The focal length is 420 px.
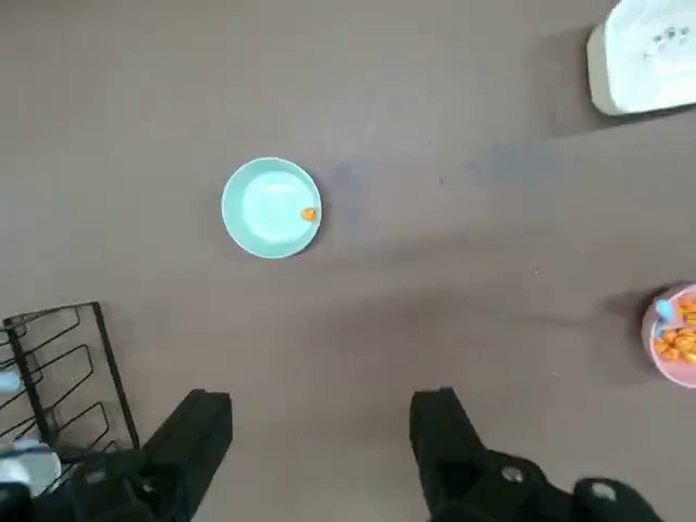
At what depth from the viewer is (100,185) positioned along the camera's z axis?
55.0cm

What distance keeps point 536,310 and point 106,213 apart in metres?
0.588

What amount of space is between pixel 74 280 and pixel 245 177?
0.936 feet

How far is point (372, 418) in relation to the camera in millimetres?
596

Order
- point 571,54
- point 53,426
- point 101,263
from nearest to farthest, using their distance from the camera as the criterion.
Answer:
1. point 571,54
2. point 101,263
3. point 53,426

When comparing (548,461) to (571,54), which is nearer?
(571,54)

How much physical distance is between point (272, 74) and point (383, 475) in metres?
0.571

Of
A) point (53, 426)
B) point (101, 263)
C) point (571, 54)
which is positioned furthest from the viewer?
point (53, 426)

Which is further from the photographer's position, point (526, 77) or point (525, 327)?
point (525, 327)

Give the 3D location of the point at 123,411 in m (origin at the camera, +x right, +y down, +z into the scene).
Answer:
(-0.330, 0.212, 0.604)

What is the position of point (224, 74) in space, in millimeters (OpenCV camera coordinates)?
(-158, -238, 520)

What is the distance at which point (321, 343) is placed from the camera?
579 mm

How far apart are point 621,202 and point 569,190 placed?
6.9 centimetres

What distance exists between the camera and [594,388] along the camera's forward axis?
0.577m

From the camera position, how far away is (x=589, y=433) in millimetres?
589

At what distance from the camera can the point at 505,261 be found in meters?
0.550

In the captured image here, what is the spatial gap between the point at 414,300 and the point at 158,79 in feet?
1.418

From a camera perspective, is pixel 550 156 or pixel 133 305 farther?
pixel 133 305

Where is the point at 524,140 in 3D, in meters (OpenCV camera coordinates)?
(0.216, -0.156, 0.522)

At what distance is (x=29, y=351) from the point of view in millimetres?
567

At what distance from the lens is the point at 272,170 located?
529 mm

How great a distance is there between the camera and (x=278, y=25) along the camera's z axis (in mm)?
508

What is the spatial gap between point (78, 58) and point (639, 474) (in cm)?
94.3
